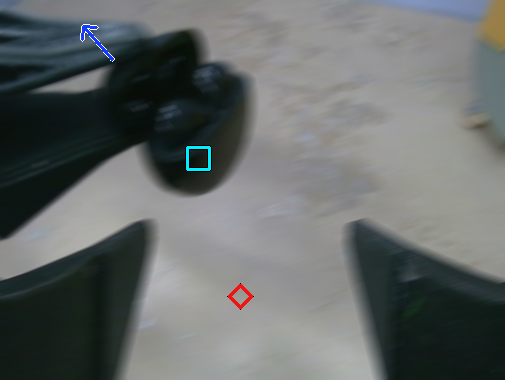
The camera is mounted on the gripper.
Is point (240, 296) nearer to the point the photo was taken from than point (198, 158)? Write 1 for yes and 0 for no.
0
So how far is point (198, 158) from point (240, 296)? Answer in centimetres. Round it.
21 cm
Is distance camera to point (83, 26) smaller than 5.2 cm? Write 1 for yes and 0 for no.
0
